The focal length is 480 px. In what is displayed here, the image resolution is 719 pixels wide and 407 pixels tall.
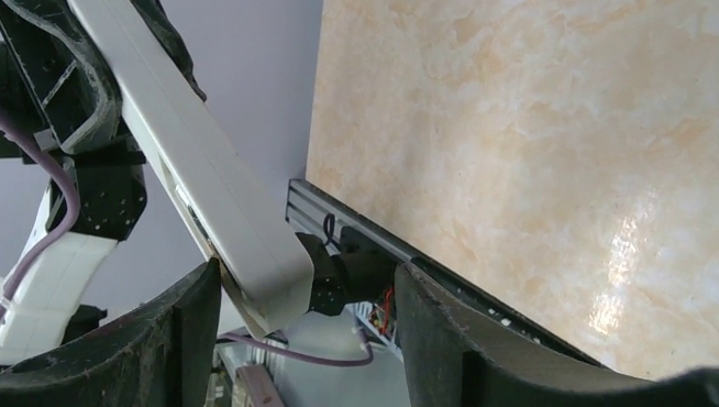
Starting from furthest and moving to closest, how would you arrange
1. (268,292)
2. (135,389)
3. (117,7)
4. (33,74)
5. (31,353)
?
(31,353) → (33,74) → (117,7) → (268,292) → (135,389)

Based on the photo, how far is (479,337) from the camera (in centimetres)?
9.0

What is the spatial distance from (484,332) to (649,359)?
32.1cm

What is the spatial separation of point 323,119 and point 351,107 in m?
0.083

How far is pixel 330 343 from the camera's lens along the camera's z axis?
74.2 cm

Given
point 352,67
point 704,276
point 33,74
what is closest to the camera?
point 33,74

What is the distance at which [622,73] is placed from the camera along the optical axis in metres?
0.355

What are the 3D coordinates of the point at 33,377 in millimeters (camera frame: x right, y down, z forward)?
(-41, 22, 57)

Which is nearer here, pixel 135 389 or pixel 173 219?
pixel 135 389

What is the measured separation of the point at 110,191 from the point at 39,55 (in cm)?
13.9

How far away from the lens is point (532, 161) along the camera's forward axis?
1.388 feet

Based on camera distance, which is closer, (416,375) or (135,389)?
(135,389)

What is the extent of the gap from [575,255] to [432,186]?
0.181 metres

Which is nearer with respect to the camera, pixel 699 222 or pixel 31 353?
pixel 699 222

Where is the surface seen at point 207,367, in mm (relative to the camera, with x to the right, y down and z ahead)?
(-41, 44, 124)

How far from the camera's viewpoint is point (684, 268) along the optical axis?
32.6cm

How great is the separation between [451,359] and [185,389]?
57mm

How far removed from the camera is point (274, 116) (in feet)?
2.633

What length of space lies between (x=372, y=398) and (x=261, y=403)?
1.138 ft

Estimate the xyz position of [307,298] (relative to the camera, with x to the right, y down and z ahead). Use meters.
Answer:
(-0.015, 0.026, 0.132)

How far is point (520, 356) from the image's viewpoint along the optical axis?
0.262ft

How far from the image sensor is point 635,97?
1.142 ft

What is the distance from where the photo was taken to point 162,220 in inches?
29.69
